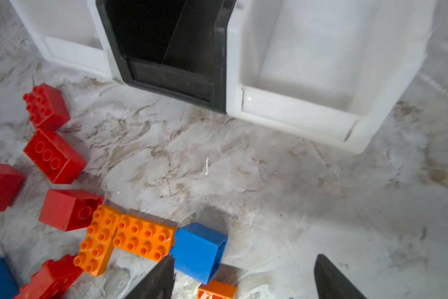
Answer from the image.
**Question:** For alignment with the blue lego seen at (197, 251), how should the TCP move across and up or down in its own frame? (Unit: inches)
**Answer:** 1.6 inches left, 1.9 inches down

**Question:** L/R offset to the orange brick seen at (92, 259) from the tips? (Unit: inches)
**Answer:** 6.4 inches left

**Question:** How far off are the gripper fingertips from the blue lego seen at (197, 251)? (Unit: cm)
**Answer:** approx. 7.7 centimetres

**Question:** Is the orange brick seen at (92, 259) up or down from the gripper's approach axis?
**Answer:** down

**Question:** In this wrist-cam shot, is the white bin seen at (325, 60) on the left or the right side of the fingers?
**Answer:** right

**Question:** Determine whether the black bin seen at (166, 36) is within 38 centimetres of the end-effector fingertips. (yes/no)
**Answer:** yes

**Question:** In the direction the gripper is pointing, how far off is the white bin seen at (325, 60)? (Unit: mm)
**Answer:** approx. 147 millimetres

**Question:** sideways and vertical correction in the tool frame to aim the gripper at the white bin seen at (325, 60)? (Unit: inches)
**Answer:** 3.3 inches right, 3.5 inches up

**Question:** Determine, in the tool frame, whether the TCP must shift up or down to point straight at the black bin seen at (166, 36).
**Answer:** up

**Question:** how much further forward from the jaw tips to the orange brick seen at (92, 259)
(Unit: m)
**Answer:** approx. 0.070 metres

